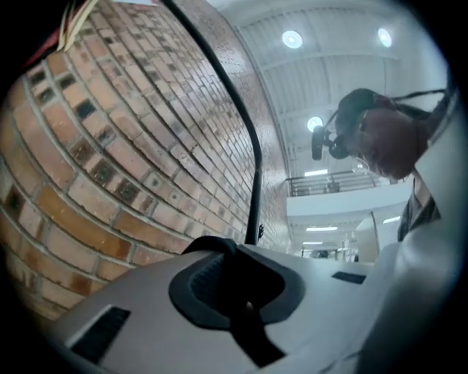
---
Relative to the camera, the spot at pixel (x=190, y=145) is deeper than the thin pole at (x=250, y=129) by 6 cm.
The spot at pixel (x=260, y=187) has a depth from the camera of 28 cm.
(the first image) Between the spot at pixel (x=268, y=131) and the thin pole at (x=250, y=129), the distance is 186 cm.
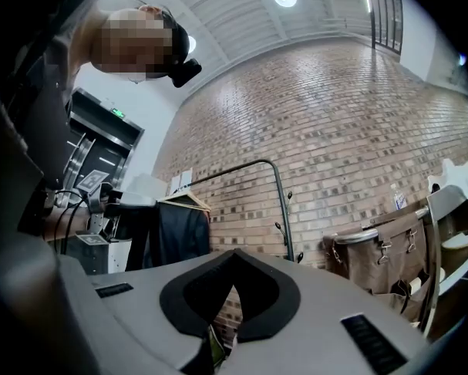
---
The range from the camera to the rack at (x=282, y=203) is 55 cm.
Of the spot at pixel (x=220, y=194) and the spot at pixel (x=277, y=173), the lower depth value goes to the spot at pixel (x=277, y=173).
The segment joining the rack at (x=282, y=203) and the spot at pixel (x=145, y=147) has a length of 311 cm.
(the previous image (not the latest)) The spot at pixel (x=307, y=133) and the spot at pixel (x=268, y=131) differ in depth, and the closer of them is the spot at pixel (x=268, y=131).
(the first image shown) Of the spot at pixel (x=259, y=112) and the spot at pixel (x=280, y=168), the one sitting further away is the spot at pixel (x=280, y=168).
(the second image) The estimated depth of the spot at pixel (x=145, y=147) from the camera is 232 cm.
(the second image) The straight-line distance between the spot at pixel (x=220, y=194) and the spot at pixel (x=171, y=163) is 135 cm.
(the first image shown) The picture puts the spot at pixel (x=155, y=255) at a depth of 23 cm.
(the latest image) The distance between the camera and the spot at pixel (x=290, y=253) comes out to 44 cm.
